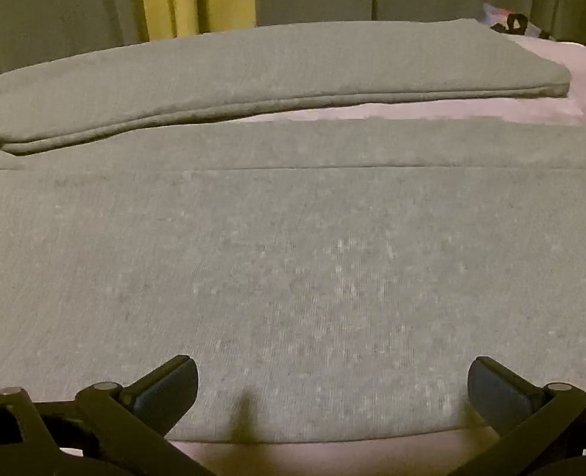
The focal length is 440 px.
Which is nearer in depth, the spot at (98, 49) or the spot at (228, 52)?
spot at (228, 52)
What's the depth of the spot at (91, 308) in this frame? (Unit: centimetres) Digits only.
24.6
Work out which of the spot at (172, 214) and the spot at (487, 462) is closer to the camera.
spot at (487, 462)
